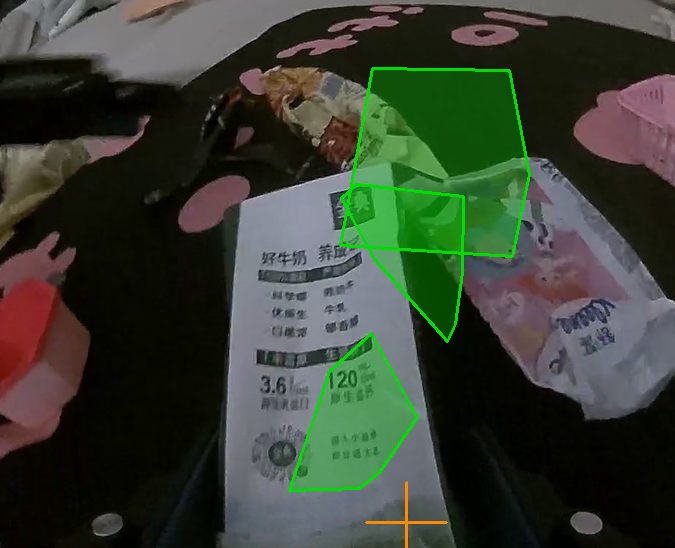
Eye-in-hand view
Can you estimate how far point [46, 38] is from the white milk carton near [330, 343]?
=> 176.5 cm or so.
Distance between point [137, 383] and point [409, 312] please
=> ~11.6 cm
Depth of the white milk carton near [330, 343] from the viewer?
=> Maybe 11.9 cm.
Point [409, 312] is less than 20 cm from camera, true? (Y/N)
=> Y
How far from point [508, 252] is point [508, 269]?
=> approx 0.8 cm
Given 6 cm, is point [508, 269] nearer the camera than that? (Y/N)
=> N
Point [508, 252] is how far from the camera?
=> Roughly 15.5 cm.
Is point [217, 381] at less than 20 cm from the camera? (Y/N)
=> Y
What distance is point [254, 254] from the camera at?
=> It's about 14.2 cm away.
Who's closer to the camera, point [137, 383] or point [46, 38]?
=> Point [137, 383], I think.
